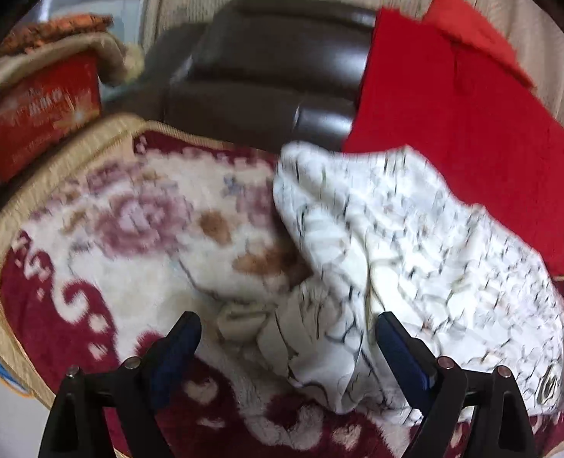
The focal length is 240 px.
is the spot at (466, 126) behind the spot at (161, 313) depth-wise yep
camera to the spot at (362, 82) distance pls 0.414 metres
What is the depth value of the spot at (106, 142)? 0.368 metres
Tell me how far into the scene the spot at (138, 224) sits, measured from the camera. 0.225 metres
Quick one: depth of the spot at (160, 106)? 0.496 metres
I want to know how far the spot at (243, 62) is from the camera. 0.475 metres
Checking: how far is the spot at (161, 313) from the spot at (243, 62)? 0.578 metres
